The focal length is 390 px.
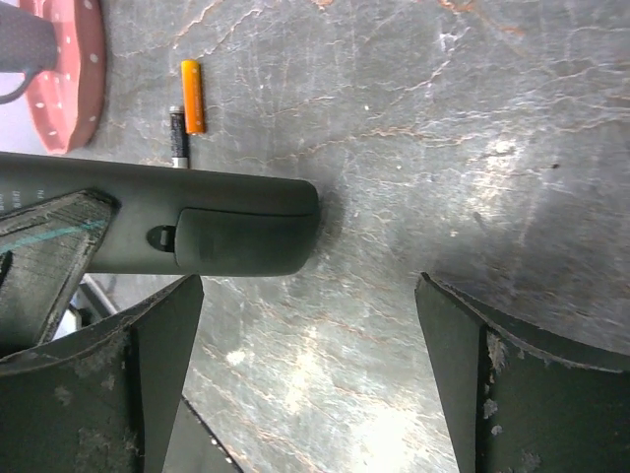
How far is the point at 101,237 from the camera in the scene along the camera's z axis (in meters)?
0.15

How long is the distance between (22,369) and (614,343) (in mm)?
149

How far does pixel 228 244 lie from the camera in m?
0.17

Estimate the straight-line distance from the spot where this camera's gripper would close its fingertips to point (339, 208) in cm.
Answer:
4.4

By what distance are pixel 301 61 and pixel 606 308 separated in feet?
0.51

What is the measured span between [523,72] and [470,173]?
3.5 cm

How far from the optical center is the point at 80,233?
14.7 cm

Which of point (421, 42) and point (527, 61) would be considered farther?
point (421, 42)

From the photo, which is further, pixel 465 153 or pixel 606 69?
pixel 465 153

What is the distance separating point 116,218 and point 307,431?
0.15 m

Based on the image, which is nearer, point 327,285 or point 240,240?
point 240,240

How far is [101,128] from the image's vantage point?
1.165ft

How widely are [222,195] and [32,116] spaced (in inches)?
15.61

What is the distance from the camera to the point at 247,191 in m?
0.17

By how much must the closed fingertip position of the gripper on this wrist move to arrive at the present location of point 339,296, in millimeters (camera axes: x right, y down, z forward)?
(15, 10, 35)

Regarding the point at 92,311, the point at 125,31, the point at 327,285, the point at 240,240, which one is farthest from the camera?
the point at 92,311

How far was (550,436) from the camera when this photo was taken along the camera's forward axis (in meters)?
0.07

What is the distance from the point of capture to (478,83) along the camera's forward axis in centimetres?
12.9

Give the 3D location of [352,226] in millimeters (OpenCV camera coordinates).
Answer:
(18, -5, 173)

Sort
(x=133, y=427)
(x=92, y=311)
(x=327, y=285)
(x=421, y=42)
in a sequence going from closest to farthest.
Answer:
(x=133, y=427)
(x=421, y=42)
(x=327, y=285)
(x=92, y=311)

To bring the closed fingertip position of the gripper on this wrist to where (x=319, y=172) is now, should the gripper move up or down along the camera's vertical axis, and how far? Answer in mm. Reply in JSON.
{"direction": "up", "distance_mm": 48}

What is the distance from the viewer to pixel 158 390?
0.11m

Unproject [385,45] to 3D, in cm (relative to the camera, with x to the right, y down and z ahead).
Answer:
(2.8, -7.5, 15.0)

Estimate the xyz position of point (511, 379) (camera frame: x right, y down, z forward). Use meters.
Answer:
(0.042, 0.030, 0.081)

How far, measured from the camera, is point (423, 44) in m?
0.14

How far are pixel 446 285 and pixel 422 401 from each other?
6.1cm

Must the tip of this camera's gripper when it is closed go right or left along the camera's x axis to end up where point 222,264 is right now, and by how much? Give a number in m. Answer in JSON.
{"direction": "left", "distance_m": 0.038}
